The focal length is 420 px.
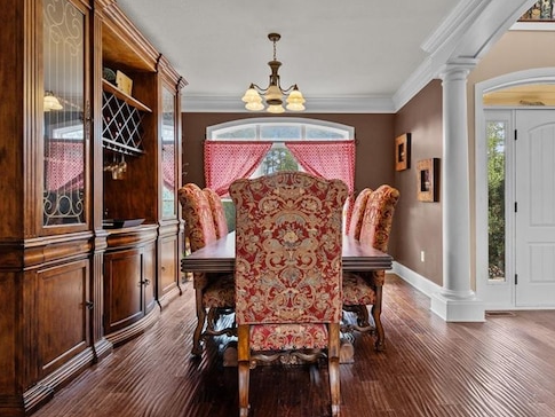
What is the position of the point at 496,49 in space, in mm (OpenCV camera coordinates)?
(2179, -1579, 3979)

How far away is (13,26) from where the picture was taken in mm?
2148

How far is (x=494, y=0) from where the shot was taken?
2.70 m

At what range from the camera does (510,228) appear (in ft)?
13.0

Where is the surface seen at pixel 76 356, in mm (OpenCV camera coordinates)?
(-1221, 904, 2651)

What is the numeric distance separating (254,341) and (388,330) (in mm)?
1728

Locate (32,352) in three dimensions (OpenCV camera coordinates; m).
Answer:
(-1.24, 0.73, 2.23)

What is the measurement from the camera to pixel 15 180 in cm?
214

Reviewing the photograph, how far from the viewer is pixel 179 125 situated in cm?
493

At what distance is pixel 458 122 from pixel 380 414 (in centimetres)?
274

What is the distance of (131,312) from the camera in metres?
3.41

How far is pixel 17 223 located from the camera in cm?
214

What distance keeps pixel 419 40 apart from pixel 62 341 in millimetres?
3725

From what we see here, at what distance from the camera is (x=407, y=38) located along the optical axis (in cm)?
378

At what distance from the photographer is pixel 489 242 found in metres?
4.00

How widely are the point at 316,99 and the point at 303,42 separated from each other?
220cm

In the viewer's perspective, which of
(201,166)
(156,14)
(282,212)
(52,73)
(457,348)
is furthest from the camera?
(201,166)

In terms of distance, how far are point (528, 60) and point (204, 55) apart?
3290mm

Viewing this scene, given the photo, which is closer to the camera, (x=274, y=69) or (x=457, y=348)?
(x=457, y=348)

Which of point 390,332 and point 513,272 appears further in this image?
point 513,272

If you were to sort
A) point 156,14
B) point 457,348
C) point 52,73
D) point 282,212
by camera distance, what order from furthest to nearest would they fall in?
point 156,14
point 457,348
point 52,73
point 282,212

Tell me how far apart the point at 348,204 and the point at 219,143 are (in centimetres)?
212

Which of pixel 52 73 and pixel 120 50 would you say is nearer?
pixel 52 73
